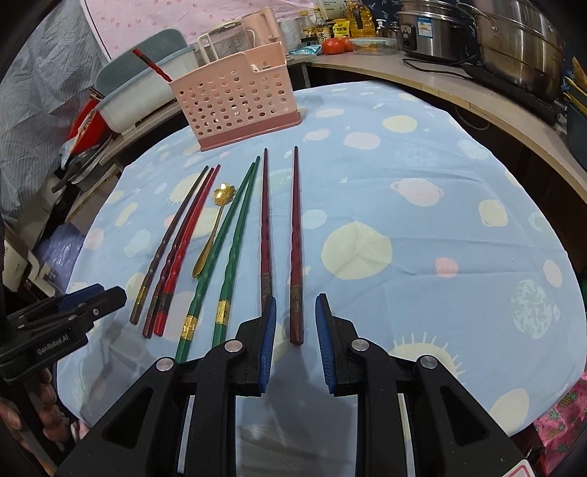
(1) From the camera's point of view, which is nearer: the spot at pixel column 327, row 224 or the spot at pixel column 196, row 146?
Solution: The spot at pixel column 327, row 224.
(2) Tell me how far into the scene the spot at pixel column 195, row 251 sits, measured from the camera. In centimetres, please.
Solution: Around 21.0 cm.
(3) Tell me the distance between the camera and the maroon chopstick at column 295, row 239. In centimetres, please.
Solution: Around 18.6 cm.
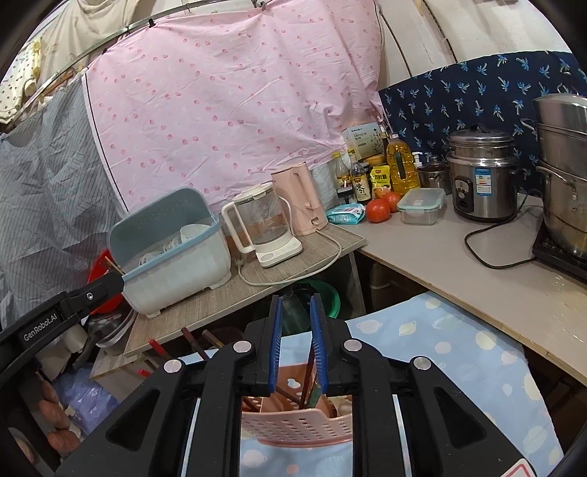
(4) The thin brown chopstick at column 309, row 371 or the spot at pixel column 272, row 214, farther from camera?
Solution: The spot at pixel column 272, row 214.
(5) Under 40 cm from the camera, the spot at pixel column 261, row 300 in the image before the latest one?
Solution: Yes.
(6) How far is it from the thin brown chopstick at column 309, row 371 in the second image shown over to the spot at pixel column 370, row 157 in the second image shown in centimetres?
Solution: Around 103.2 cm.
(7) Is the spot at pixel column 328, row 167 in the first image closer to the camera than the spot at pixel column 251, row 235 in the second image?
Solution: Yes.
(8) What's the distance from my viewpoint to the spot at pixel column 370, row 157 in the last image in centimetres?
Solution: Around 101.3 cm.
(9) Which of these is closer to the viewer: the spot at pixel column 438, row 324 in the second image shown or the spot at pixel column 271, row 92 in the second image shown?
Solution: The spot at pixel column 438, row 324 in the second image shown.
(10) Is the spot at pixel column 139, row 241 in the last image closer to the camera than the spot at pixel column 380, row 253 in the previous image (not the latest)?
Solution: No.
